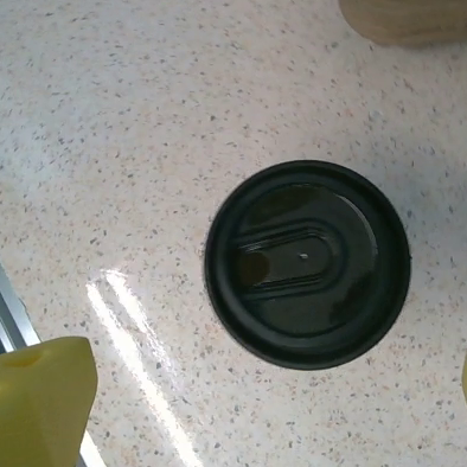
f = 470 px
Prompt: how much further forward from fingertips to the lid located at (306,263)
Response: 86 mm

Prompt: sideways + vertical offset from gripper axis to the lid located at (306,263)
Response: right 12 mm and down 38 mm

